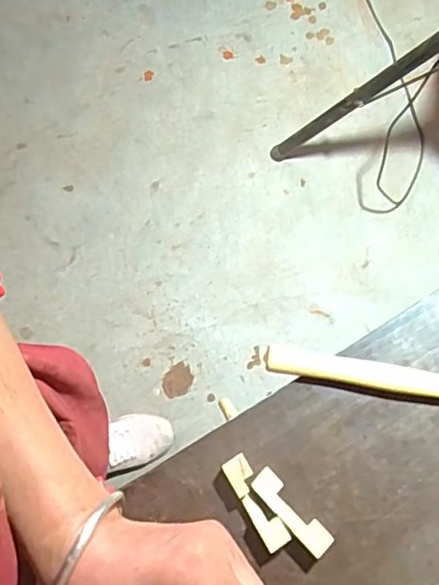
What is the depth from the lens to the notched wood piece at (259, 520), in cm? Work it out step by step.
Edge pixels: (230, 459), (282, 548)
True span across the view ≈ 9.2 cm
Span in pixels = √((282 − 230)² + (548 − 459)²) = 103 px
Focal length ≈ 570 px
Distance = focal length × true span ÷ span in pixels = 570 × 9.2 ÷ 103 = 50.9 cm
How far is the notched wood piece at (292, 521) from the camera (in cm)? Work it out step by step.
Edge pixels: (257, 475), (327, 551)
True span across the view ≈ 9.2 cm
Span in pixels = √((327 − 257)² + (551 − 475)²) = 103 px
Distance = focal length × true span ÷ span in pixels = 570 × 9.2 ÷ 103 = 50.9 cm
